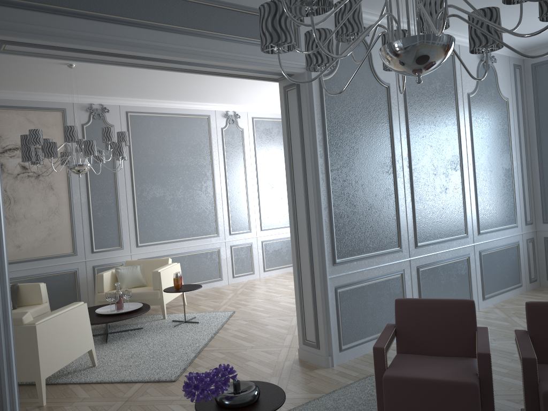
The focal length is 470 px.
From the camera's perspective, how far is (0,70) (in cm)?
471

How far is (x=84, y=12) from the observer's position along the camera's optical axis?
255 centimetres

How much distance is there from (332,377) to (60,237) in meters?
4.00

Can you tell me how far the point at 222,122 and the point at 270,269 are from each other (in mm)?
2473

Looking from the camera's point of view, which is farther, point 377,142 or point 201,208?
point 201,208

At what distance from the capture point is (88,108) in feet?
19.9

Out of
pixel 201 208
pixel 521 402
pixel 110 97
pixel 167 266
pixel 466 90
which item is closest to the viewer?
pixel 521 402

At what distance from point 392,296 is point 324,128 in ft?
5.01

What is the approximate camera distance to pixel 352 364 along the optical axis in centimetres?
355

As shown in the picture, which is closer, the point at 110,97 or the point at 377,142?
the point at 377,142

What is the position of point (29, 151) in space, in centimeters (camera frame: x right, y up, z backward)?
(-226, 42, -438)

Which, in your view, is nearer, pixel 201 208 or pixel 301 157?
pixel 301 157

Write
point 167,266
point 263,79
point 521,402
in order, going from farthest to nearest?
point 167,266 → point 263,79 → point 521,402

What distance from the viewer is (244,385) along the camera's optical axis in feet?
7.17

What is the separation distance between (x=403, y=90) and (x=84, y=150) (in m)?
3.30

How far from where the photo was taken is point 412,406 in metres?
2.31

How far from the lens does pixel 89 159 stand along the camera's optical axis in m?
6.07

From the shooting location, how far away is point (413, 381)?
2319 millimetres

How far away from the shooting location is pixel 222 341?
437 centimetres

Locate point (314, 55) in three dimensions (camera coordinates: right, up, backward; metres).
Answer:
(0.15, 0.54, -1.81)

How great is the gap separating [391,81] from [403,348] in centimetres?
230

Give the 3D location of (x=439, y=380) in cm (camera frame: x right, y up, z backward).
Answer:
(79, -88, -228)

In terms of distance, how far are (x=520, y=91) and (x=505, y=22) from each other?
131 centimetres
